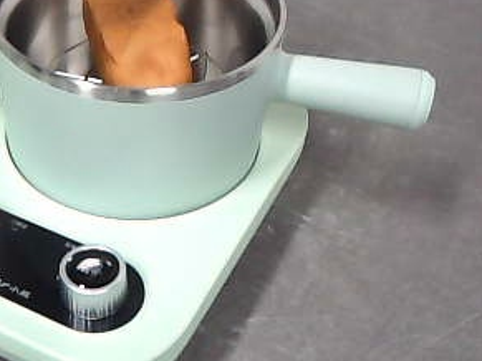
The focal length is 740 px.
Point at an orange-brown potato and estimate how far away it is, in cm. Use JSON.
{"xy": [134, 32], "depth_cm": 38.6}
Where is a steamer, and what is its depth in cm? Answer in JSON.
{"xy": [148, 116], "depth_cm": 35.5}
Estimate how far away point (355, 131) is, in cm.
55.5
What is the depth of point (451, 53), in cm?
62.5
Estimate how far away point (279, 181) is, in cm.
44.3
